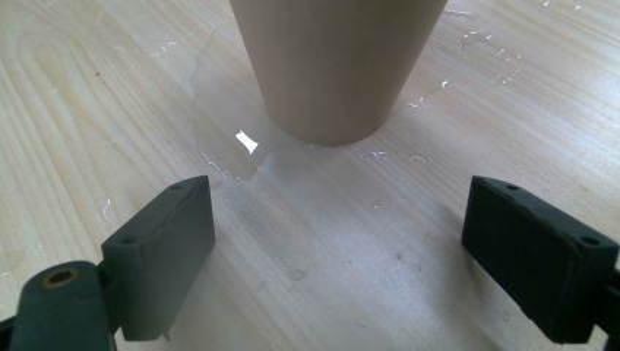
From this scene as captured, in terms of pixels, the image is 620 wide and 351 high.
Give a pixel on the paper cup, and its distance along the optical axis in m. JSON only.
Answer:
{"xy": [337, 66], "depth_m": 0.081}

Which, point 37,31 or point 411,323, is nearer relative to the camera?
point 411,323

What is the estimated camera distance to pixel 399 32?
75 millimetres

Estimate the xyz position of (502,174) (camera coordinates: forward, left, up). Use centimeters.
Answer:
(11.3, -6.9, 0.0)

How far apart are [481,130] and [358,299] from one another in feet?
0.262

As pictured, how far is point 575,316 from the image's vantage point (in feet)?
0.200

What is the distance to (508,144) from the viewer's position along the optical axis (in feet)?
0.391

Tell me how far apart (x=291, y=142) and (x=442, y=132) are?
2.28 inches

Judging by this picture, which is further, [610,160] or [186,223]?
[610,160]

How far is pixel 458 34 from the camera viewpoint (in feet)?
0.488

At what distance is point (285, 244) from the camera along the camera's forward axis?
0.333 ft

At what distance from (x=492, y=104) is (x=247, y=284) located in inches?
4.56

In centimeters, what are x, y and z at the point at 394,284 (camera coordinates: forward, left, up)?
(9.5, -2.5, -3.3)

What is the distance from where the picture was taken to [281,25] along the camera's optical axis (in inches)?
2.86

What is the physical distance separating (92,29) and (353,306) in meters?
0.172

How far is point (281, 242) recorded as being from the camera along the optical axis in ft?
0.334

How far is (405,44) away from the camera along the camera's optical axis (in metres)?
0.081

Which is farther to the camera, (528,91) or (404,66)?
(528,91)
